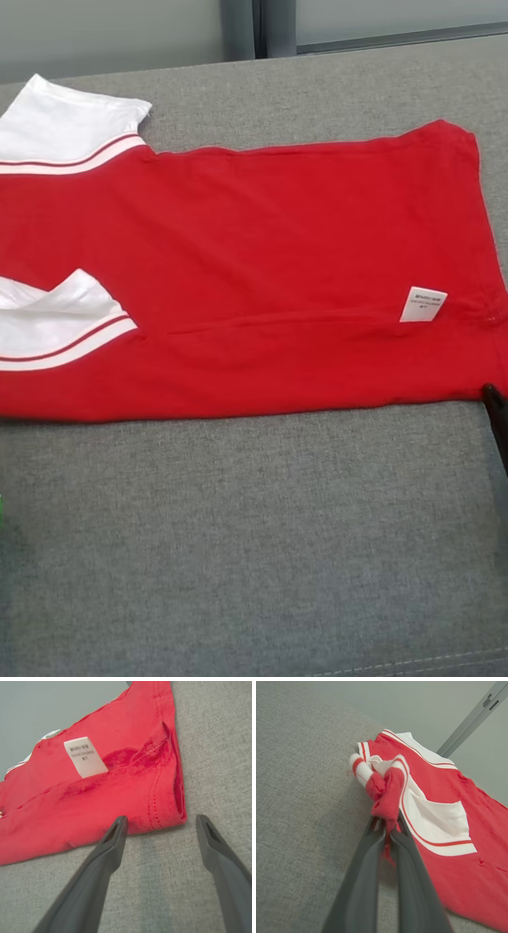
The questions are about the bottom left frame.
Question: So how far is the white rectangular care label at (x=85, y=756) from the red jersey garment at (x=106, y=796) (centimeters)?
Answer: 3.5 cm

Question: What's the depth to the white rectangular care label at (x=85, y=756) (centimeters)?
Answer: 13.9 cm

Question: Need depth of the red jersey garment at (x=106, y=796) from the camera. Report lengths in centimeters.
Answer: 14.0 cm

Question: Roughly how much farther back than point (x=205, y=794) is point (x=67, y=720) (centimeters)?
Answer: 57.5 cm

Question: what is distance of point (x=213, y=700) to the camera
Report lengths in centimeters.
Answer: 12.9 cm

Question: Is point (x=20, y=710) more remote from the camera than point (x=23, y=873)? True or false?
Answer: true

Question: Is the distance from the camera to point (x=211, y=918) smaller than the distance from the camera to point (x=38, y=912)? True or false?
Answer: true

